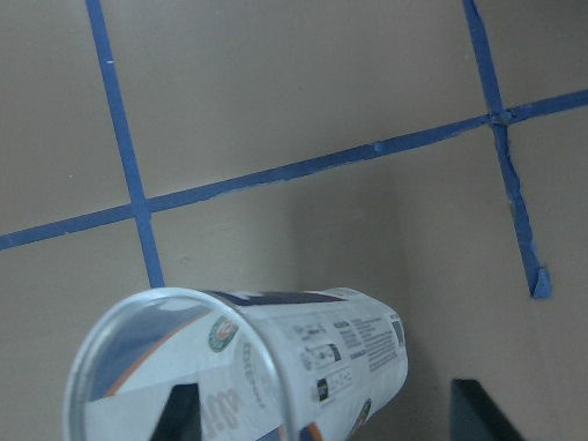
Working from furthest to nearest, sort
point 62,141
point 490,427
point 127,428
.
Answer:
point 62,141
point 127,428
point 490,427

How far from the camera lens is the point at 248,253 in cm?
36.1

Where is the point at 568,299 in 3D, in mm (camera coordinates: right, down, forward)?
(176, 51, 346)

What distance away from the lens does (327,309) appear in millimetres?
243

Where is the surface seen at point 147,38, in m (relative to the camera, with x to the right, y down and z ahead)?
(-0.101, -0.125, 0.364)

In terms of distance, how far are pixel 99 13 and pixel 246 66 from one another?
0.363 feet

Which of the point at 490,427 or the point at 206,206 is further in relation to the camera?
the point at 206,206

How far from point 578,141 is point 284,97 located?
0.191m

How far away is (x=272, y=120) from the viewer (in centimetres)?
35.9

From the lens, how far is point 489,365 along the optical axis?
1.150 ft

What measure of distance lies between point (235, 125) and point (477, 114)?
0.524 feet

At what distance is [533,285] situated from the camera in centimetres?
34.7

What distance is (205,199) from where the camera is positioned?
36.3cm

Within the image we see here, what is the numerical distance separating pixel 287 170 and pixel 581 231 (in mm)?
193

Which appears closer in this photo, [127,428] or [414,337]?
[127,428]

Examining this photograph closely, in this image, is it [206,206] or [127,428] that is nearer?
[127,428]

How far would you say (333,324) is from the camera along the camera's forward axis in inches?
9.04

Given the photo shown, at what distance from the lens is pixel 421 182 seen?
35.2 cm

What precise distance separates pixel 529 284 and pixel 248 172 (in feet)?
0.646

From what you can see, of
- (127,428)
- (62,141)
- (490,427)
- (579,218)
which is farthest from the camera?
(62,141)

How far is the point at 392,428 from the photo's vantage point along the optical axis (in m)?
0.356

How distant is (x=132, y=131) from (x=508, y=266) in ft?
0.876

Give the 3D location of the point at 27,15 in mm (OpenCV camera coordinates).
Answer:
(-188, -145, 370)
